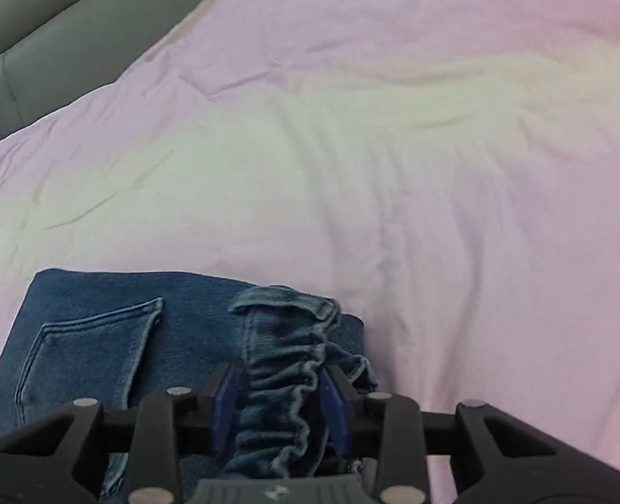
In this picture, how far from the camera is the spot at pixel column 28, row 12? About 0.882 m
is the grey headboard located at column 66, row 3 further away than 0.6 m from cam Yes
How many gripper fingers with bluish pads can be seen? There are two gripper fingers with bluish pads.
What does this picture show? A black gripper with bluish finger pads is over a folded blue denim garment lying on a pastel pink and yellow sheet, with a grey padded surface in the top left corner.
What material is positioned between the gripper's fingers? Bunched blue denim
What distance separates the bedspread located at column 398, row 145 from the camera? About 0.367 m
